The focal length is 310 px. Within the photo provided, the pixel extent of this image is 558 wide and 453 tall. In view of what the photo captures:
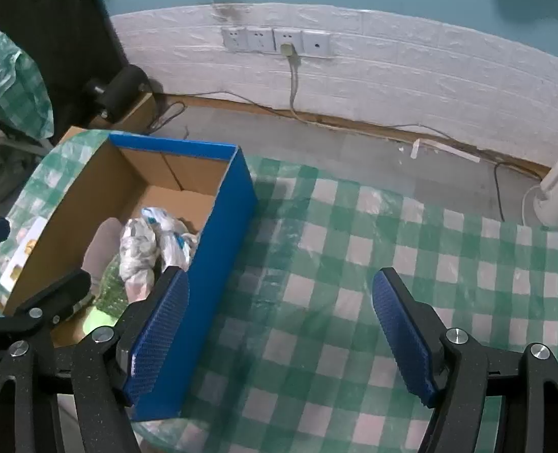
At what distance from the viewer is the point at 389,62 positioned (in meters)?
0.72

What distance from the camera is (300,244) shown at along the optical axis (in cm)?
38.0

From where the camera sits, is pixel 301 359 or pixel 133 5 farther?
pixel 133 5

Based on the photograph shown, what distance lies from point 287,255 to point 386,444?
0.26m

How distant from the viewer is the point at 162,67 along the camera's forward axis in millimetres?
1022

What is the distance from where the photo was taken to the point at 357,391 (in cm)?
30.6

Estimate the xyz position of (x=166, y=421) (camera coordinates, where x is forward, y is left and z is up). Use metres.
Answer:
(0.296, 0.128, -0.229)

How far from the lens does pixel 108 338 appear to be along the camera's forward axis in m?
0.08

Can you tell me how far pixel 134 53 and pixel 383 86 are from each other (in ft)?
3.08

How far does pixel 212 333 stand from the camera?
350 millimetres

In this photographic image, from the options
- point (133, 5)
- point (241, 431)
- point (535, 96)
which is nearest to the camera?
point (241, 431)

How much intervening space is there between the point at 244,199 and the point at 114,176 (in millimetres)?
220

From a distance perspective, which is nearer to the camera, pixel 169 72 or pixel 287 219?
pixel 287 219

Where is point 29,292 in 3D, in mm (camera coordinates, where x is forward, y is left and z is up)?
(302, 317, -94)

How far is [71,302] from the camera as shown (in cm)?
13.2

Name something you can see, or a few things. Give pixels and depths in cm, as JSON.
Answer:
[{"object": "bare tablecloth", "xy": [395, 250], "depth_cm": 37.6}, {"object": "box", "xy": [223, 240], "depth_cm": 34.3}]

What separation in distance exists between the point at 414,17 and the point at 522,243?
57.3cm

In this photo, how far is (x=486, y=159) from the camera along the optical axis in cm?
84.3
